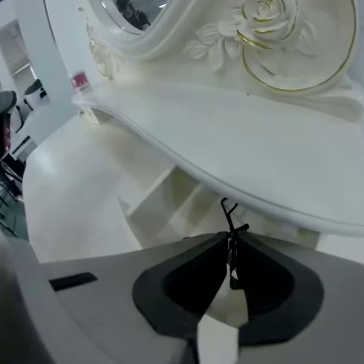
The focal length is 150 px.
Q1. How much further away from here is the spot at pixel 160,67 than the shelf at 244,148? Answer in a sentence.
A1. I'd say 13.0 centimetres.

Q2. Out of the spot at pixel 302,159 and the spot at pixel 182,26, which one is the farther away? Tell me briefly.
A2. The spot at pixel 182,26, by depth.

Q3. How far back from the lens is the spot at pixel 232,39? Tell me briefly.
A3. Around 11.7 centimetres.

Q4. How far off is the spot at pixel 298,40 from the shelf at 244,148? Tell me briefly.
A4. roughly 11.9 centimetres

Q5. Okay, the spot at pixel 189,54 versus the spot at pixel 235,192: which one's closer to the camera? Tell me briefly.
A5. The spot at pixel 235,192, by the look of it.

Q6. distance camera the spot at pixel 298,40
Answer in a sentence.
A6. That's 6.8 centimetres.

